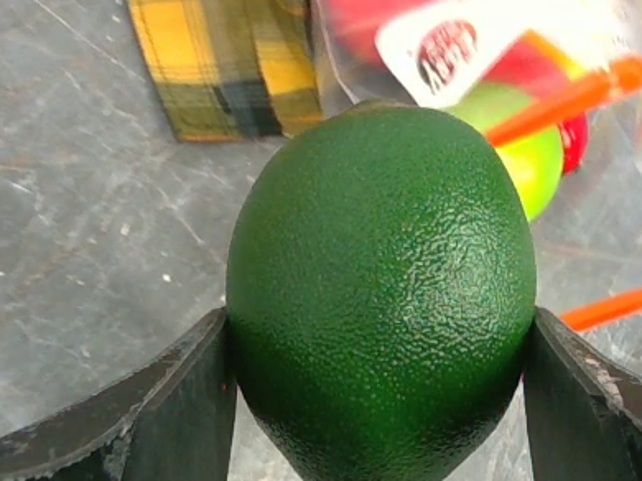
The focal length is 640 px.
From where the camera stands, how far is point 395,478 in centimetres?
11.9

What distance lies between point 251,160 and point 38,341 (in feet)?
0.412

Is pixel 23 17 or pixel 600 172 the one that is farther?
pixel 600 172

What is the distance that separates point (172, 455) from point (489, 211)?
70 millimetres

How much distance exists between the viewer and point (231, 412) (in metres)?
0.134

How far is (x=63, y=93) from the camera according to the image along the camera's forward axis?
301mm

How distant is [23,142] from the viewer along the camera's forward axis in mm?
286

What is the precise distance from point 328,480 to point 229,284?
0.142 feet

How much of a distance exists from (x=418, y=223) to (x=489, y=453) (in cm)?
23.4

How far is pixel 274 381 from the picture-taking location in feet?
0.393

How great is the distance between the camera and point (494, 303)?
116 millimetres

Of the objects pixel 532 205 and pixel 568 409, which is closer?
pixel 568 409

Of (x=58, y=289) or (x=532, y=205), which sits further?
(x=532, y=205)

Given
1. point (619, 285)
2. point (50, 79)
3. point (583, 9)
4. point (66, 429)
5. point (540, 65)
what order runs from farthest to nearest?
point (619, 285)
point (50, 79)
point (583, 9)
point (540, 65)
point (66, 429)

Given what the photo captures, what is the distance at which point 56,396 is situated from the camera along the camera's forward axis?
253 millimetres

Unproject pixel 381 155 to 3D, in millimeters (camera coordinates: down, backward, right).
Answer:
(-16, -122, 12)

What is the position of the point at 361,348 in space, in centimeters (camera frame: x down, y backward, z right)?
(1.9, -11.1, 0.7)

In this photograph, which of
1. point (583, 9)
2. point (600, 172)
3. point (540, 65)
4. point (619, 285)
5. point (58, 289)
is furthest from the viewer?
point (600, 172)

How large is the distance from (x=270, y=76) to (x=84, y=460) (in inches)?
11.24

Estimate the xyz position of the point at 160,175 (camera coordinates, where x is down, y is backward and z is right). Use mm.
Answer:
(-30, -303, -72)

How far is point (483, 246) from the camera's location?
4.63 inches

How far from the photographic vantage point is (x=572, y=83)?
19.3 cm
